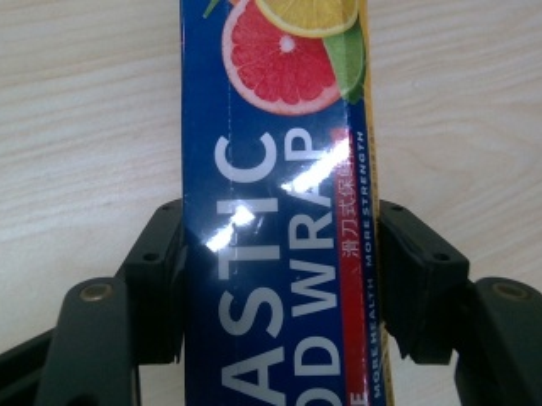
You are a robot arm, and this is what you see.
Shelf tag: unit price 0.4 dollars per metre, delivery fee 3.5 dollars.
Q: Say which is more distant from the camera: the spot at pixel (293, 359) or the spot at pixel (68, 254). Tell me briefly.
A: the spot at pixel (68, 254)
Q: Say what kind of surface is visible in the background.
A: A pale wood-grain surface
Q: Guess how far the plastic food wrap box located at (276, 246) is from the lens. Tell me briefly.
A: Approximately 0.080 m.
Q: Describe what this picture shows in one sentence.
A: A blue box of plastic food wrap with citrus fruit printed on it is between the black fingers of a gripper, above a pale wood-grain surface.
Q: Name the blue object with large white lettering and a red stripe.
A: A plastic food wrap box
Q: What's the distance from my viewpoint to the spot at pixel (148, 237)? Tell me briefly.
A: Looks like 0.078 m.
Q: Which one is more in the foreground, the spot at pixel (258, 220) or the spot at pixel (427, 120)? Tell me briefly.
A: the spot at pixel (258, 220)
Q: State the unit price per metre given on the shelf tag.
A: The unit price is 0.4 dollars per metre.
